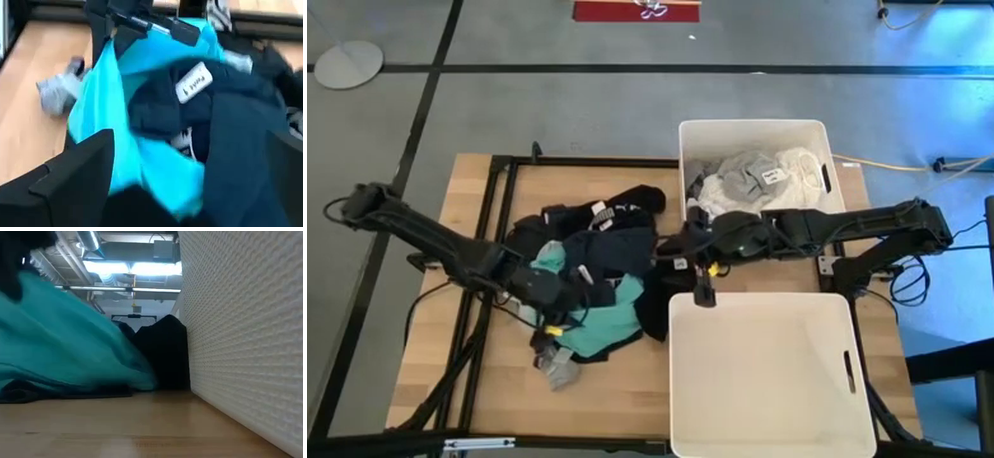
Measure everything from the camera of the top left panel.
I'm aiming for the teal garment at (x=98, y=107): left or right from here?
left

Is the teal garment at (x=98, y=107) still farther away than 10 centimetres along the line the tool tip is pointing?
yes

